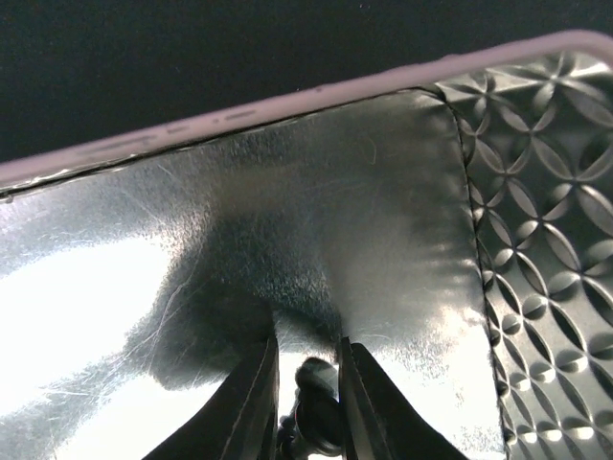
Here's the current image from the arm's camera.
Check whether the point at (459, 327) lies at a greater depth than the point at (93, 119).
Yes

distance from camera to the point at (577, 396)?
The point at (577, 396) sits about 8.1 cm away.

Give the 3D distance separating the point at (175, 158) and the point at (577, 396).
roughly 10.3 cm

How far does the point at (175, 158) lie from the point of view of this shot?
Looks like 8.4 cm.

I'm wondering how far the point at (459, 327) is from the point at (425, 233).
The distance is about 3.1 cm.

Please give distance of the point at (85, 257) from the point at (93, 119).
About 3.1 cm, straight-line.

Find the distance between the point at (463, 119) and the camera.
Roughly 9.1 cm from the viewpoint.

